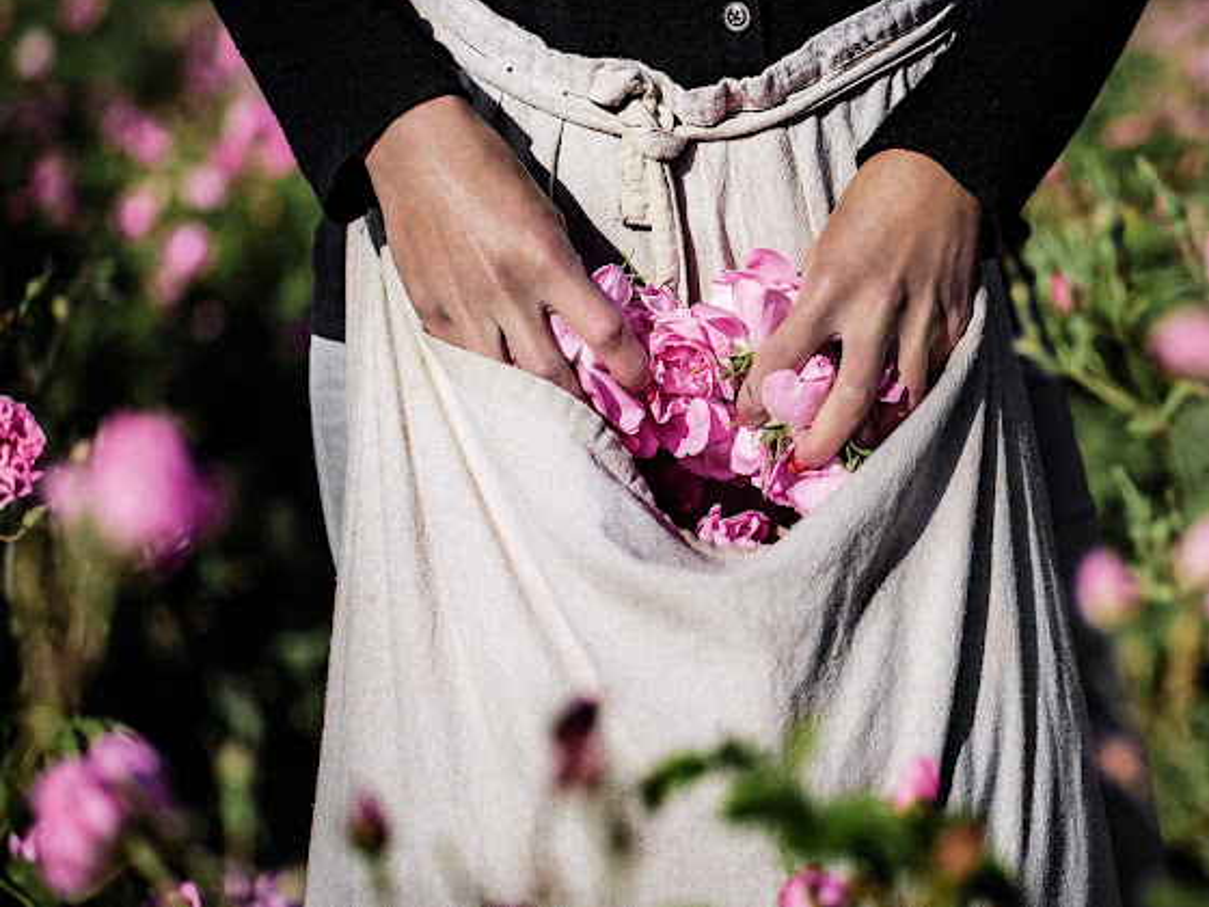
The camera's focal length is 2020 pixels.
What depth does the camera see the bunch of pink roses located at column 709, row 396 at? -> 36.6 inches
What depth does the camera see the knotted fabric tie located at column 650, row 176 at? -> 37.3 inches
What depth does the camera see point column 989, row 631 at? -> 36.5 inches
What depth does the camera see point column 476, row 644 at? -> 35.1 inches
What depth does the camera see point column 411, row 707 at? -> 35.6 inches
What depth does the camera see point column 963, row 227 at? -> 36.2 inches
